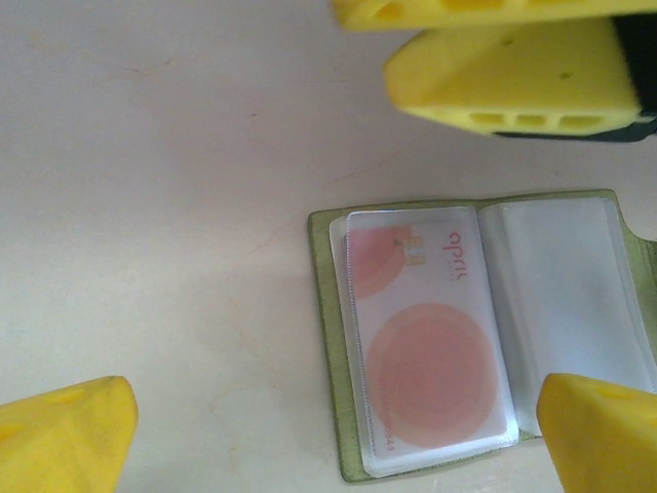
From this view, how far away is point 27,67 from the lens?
160 millimetres

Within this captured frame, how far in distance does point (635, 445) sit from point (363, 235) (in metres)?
0.110

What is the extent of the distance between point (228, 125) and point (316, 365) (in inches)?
4.16

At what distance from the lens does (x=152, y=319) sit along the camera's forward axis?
0.151 m

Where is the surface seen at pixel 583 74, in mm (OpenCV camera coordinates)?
(63, -42, 99)

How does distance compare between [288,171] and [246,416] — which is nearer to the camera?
[246,416]

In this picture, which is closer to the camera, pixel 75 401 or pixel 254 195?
pixel 75 401

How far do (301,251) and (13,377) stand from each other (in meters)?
0.111

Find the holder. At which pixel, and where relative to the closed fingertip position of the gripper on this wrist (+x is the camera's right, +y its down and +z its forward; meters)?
(331, 349), offset (-0.001, 0.005, 0.063)

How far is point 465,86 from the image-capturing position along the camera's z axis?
0.109 metres

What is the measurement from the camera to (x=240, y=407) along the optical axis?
151 mm

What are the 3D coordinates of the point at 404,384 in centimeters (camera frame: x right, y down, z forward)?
(2.9, 5.3, 15.3)

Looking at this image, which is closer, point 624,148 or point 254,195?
point 254,195

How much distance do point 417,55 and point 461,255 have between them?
0.283ft

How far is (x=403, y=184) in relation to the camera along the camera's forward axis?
0.182 meters

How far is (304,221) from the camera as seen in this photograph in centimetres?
17.0

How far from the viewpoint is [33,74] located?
0.160 m

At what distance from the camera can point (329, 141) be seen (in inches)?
7.05
